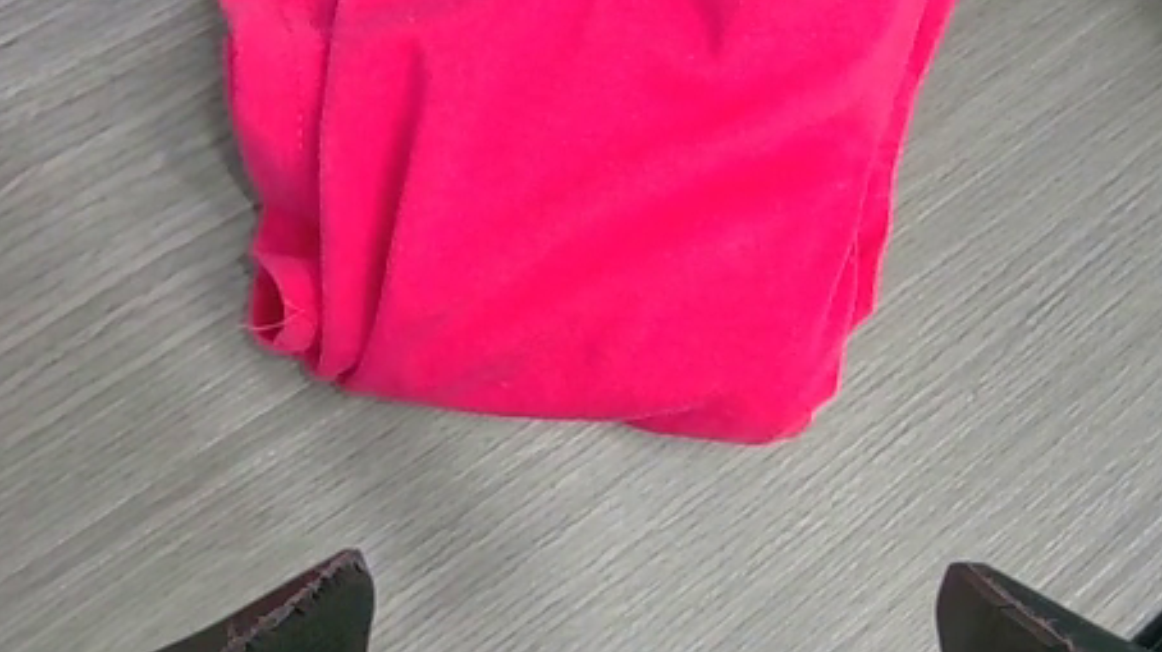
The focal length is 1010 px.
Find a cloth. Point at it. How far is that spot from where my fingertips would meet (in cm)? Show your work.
Where the fingertips would meet: at (663, 576), depth: about 14.9 cm
Cloth: at (572, 95), depth: about 24.0 cm
Forward = object depth - fingertip depth = 24.0 - 14.9 = 9.1 cm
Right of the fingertips: about -2.4 cm
Down from the fingertips: about -10.4 cm
Straight-line distance = sqrt(forward^2 + right^2 + down^2) = sqrt(9.1^2 + (-2.4)^2 + (-10.4)^2) = 14.0 cm
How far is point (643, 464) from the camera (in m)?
0.30
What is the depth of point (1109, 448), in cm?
36.5
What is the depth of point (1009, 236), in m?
0.34
